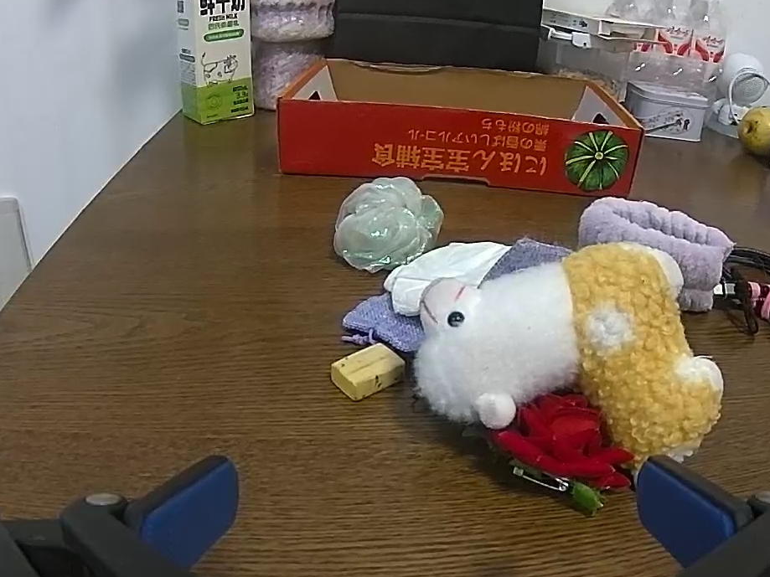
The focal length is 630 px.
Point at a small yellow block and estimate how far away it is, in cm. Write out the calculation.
Location: (368, 374)
Edge pixels: (335, 386), (401, 357)
Apparent span = sqrt((401 - 335)**2 + (386 - 357)**2) = 72 px
Actual span ~ 3.6 cm
Depth = focal length * actual span / apparent span = 630 * 3.6 / 72 = 31.5 cm
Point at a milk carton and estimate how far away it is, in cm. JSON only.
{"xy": [213, 31], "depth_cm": 64.0}
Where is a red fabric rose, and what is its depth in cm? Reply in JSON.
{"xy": [565, 437], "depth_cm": 24.0}
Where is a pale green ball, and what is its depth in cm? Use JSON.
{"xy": [389, 224], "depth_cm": 38.5}
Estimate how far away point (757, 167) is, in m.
0.740
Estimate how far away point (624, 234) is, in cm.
37.3
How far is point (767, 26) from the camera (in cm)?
83.6
